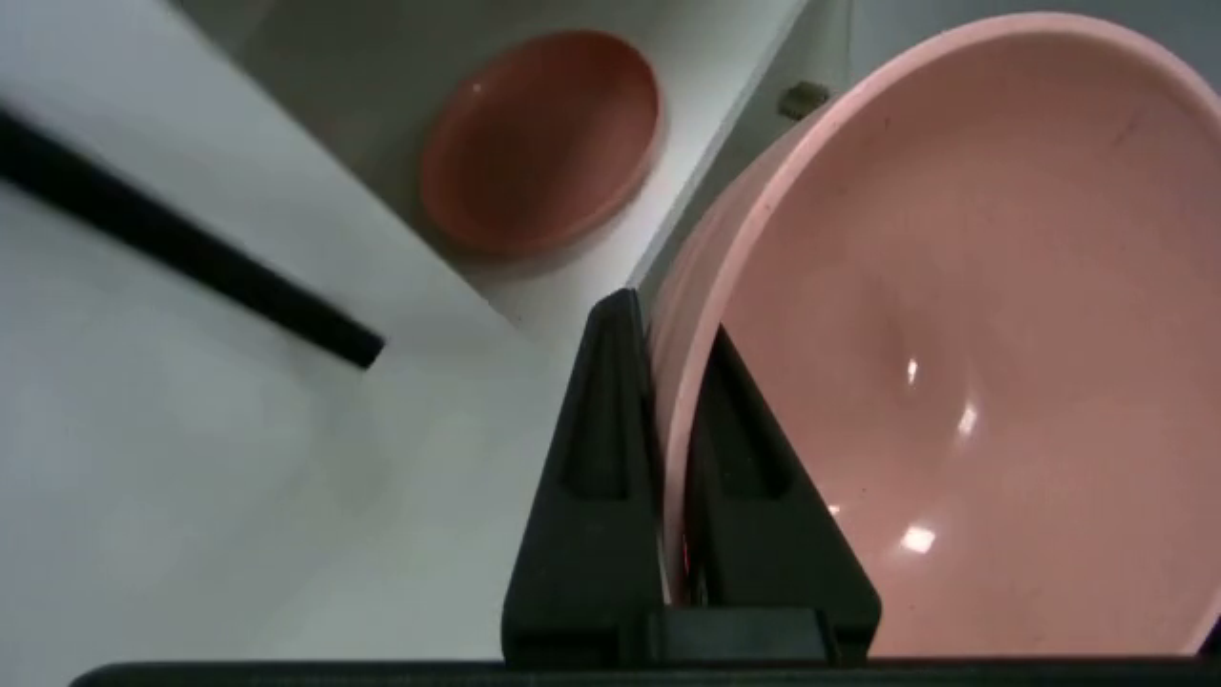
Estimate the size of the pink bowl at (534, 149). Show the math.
Actual size ≈ 16.4 cm
Endpoints: (431, 219), (650, 72)
Size in the image = sqrt((650 - 431)^2 + (219 - 72)^2) = 264 px
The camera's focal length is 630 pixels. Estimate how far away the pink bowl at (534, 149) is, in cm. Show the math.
Depth = focal length * actual size / size in the image = 630 * 16.4 / 264 = 39.1 cm
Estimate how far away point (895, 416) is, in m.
0.168
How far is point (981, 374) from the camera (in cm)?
16.7
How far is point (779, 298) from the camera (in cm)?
14.5
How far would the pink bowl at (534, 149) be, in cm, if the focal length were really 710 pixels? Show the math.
Depth = focal length * actual size / size in the image = 710 * 16.4 / 264 = 44.1 cm
